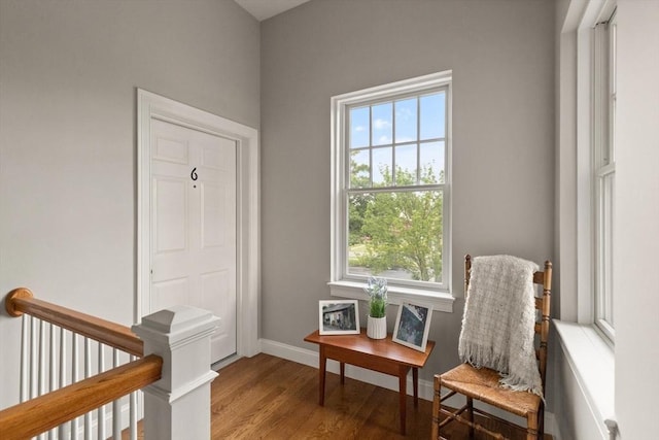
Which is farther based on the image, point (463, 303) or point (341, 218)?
point (341, 218)

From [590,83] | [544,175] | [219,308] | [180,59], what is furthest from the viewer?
[219,308]

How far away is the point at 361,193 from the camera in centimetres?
255

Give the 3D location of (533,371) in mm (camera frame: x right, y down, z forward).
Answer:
(989, 733, 1547)

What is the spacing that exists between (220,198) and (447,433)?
7.52ft

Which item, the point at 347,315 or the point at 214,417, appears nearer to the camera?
the point at 214,417

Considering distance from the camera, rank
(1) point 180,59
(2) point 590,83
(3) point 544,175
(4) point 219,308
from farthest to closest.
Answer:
1. (4) point 219,308
2. (1) point 180,59
3. (3) point 544,175
4. (2) point 590,83

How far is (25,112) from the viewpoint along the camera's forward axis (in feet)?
5.05

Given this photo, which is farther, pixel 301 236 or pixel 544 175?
pixel 301 236

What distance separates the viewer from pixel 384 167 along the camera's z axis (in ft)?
8.13

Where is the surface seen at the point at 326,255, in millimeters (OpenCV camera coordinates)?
(-21, 287, 2621)

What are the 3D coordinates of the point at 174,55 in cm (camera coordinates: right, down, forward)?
(-107, -114, 221)

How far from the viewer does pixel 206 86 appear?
2438 mm

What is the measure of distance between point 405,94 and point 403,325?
1.66 meters

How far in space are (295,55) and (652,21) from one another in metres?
2.45

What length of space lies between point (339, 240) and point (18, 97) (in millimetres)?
2066

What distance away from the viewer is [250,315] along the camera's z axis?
2.85m

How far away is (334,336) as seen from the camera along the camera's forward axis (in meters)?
2.24

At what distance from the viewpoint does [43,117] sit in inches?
63.1

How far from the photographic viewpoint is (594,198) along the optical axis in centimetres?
158

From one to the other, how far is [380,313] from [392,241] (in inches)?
21.9

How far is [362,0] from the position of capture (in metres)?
2.43

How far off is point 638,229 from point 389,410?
70.9 inches
